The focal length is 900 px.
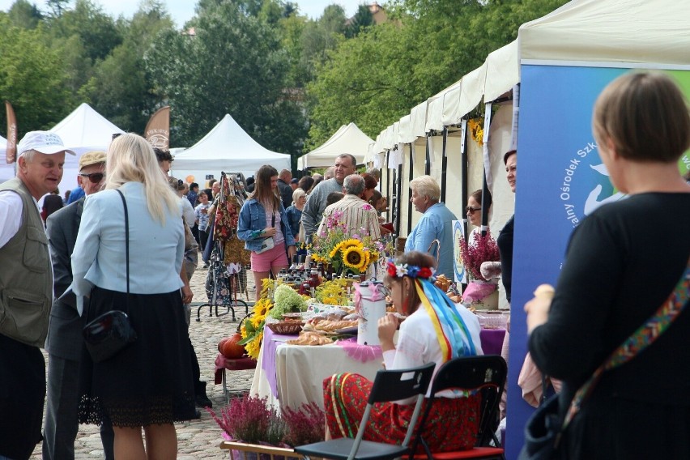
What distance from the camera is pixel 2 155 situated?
2191 cm

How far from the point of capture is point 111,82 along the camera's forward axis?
6350 centimetres

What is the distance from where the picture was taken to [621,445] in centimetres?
189

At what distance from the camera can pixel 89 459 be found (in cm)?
559

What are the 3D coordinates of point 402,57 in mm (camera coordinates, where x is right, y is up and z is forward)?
(2159, 6508, 34031)

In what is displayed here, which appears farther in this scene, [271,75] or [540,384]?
[271,75]

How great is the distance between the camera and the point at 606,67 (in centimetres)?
451

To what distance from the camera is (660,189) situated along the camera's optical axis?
6.28ft

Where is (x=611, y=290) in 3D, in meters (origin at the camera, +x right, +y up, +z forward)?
(0.54, -0.12, 1.84)

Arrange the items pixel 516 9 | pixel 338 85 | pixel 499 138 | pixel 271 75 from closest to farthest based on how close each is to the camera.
1. pixel 499 138
2. pixel 516 9
3. pixel 338 85
4. pixel 271 75

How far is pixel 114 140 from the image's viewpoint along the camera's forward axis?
4.38m

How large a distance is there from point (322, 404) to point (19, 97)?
157ft

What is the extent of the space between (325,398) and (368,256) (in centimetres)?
253

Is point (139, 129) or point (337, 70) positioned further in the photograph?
point (139, 129)

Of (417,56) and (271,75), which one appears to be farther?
(271,75)

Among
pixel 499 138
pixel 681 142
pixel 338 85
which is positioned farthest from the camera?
pixel 338 85

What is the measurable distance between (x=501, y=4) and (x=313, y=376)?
93.6 ft

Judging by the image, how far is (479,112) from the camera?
373 inches

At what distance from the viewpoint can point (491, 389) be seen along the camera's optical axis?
14.0ft

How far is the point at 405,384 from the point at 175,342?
3.70ft

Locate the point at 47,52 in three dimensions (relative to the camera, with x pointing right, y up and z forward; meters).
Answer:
(-17.14, 10.23, 51.81)

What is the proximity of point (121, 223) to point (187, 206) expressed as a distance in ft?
18.6

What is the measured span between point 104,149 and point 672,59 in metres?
17.6
